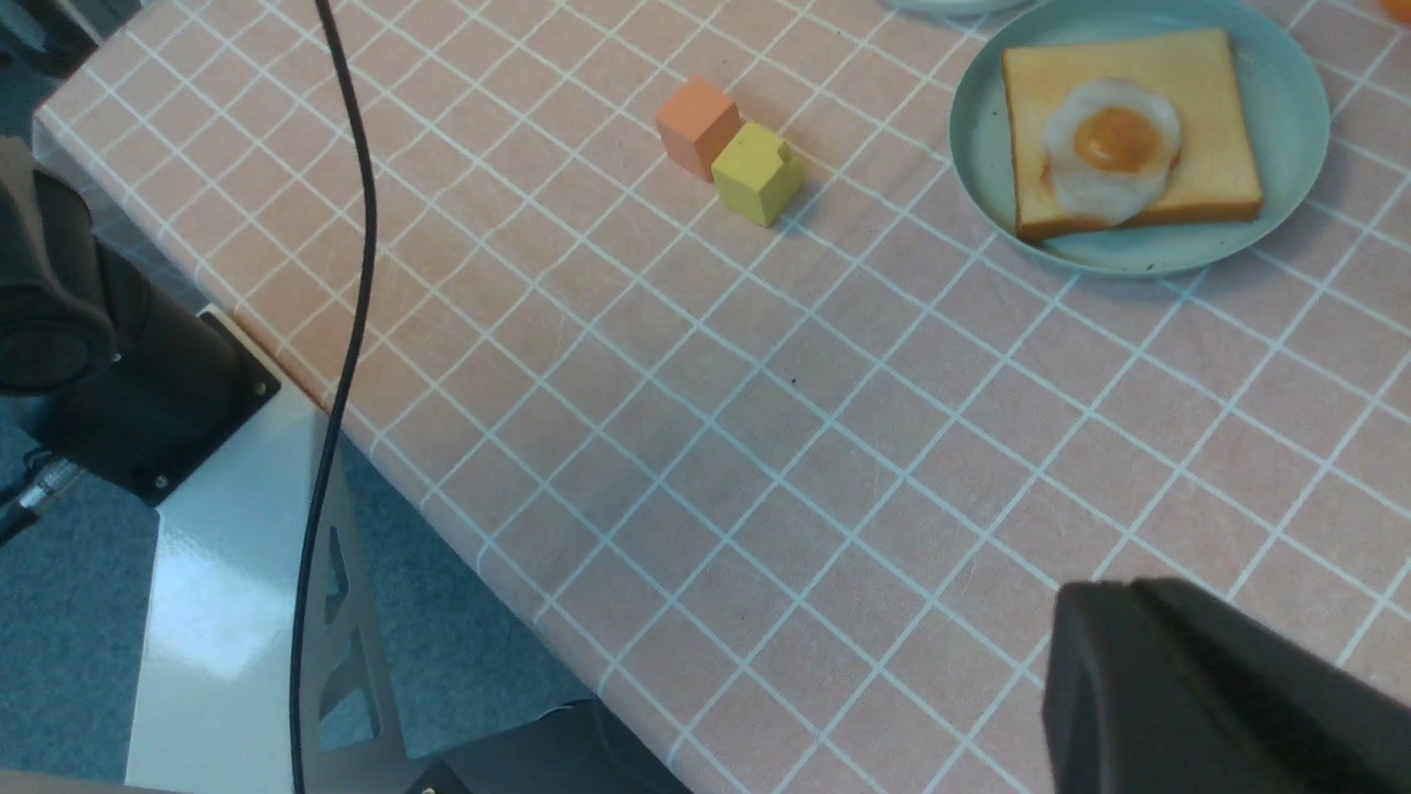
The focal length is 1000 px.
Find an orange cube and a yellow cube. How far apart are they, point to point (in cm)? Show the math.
Orange cube: at (698, 119), depth ≈ 56.8 cm
Yellow cube: at (756, 169), depth ≈ 54.8 cm
Offset in the image plane ≈ 4.6 cm
Depth offset = 56.8 - 54.8 = 2.0 cm
Total distance = √(offset in the image plane² + depth offset²) = √(4.6² + 2.0²) = 5.0 cm
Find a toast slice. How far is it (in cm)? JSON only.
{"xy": [1177, 64], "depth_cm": 52.4}
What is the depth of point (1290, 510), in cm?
44.7
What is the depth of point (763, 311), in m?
0.548
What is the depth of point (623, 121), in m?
0.626
